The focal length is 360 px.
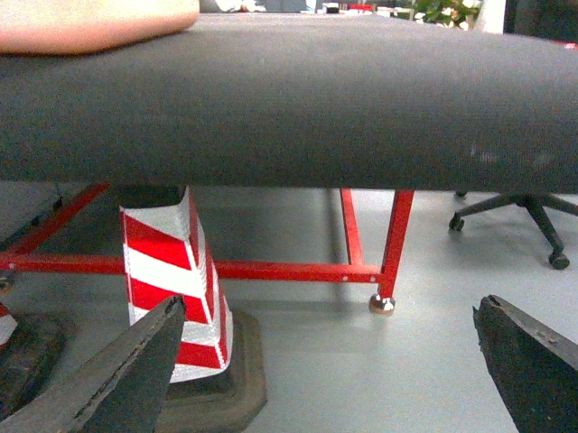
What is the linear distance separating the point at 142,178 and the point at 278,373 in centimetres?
80.4

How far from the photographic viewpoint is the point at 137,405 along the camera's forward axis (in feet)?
0.253

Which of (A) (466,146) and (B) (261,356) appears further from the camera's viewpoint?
(B) (261,356)

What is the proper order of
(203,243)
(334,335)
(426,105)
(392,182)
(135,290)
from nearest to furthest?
(426,105) → (392,182) → (135,290) → (203,243) → (334,335)

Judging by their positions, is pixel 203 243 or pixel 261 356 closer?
pixel 203 243

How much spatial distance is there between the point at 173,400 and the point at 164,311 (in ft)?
2.817

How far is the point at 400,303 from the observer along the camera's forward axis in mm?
1166

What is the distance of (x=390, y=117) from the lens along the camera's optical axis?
0.706 ft

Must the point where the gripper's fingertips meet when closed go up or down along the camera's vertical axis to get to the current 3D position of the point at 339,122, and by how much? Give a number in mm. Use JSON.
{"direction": "up", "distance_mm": 85}

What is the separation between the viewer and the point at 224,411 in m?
0.817

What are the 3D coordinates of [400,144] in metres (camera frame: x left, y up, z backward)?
(-0.066, 0.051, -0.225)

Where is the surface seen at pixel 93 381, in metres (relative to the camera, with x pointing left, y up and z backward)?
(0.037, -0.029, -0.068)

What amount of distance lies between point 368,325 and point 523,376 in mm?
1053

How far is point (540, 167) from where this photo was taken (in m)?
0.238

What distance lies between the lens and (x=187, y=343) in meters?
0.766

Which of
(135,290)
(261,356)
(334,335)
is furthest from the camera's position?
(334,335)

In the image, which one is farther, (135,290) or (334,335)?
(334,335)

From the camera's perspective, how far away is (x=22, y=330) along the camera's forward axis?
95.7 cm

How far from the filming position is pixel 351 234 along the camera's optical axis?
1249 millimetres

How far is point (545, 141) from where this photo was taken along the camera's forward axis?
0.222 m

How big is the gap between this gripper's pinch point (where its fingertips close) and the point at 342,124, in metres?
0.145

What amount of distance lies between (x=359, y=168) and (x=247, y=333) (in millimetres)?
859

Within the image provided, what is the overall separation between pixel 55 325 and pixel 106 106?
40.50 inches

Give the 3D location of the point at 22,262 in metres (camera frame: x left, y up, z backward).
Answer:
(0.834, -0.111, -1.114)

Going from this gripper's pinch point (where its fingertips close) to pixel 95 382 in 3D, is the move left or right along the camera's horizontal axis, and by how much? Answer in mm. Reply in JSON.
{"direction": "left", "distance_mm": 46}

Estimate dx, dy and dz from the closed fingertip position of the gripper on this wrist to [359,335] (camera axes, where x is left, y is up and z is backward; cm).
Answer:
(-18.3, -29.6, -95.4)

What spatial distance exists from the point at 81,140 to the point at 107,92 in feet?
0.155
